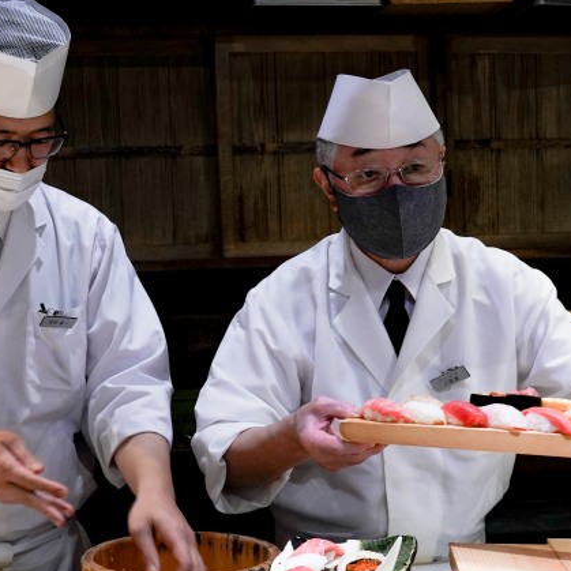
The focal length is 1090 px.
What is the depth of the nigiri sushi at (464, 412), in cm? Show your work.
Opposite edges: (442, 410), (487, 418)
Actual size ≈ 9.2 cm
Size in pixels = √((487 − 442)² + (418 − 410)²) = 46 px
Distance from the camera = focal length × actual size / size in pixels = 1090 × 9.2 / 46 = 218.0 cm
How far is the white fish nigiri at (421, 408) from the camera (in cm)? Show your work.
Opposite edges: (401, 409), (443, 410)
Actual size ≈ 8.5 cm
Size in pixels = √((443 − 401)² + (410 − 409)²) = 42 px
Distance from the camera = focal length × actual size / size in pixels = 1090 × 8.5 / 42 = 220.6 cm
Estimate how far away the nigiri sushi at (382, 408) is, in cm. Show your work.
Opposite edges: (359, 415), (409, 417)
Actual size ≈ 10.5 cm
Size in pixels = √((409 − 359)² + (417 − 415)²) = 50 px
Distance from the camera = focal length × actual size / size in pixels = 1090 × 10.5 / 50 = 228.9 cm
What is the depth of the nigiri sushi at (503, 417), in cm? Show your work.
Opposite edges: (482, 412), (524, 418)
Actual size ≈ 8.6 cm
Size in pixels = √((524 − 482)² + (418 − 412)²) = 42 px
Distance from the camera = focal length × actual size / size in pixels = 1090 × 8.6 / 42 = 223.2 cm
